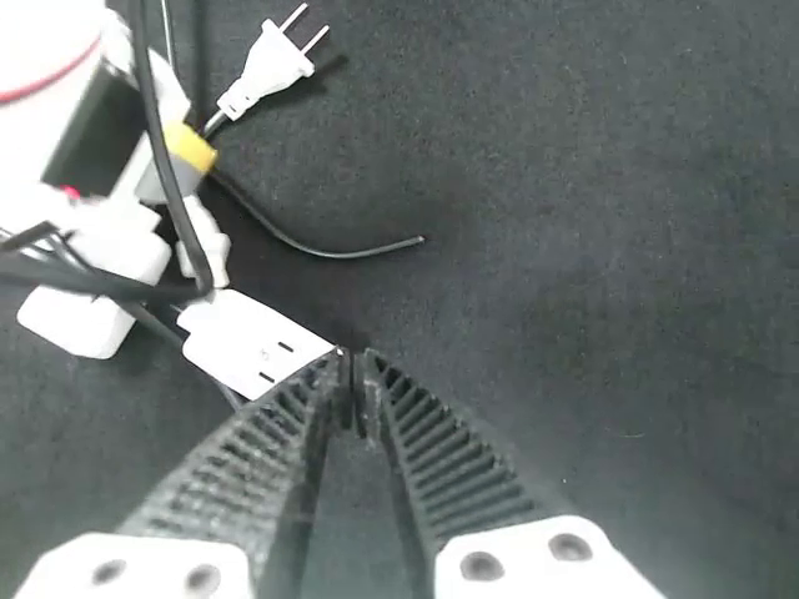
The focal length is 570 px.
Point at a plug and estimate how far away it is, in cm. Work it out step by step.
Location: (276, 63)
Opposite edges: (249, 51), (297, 78)
Span in pixels = sqrt((297 - 249)^2 + (78 - 51)^2) = 55 px
Actual span: about 2.2 cm
Depth = focal length * actual span / span in pixels = 570 * 2.2 / 55 = 22.8 cm
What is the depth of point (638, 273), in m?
0.214
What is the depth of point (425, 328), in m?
0.212
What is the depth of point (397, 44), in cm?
23.1
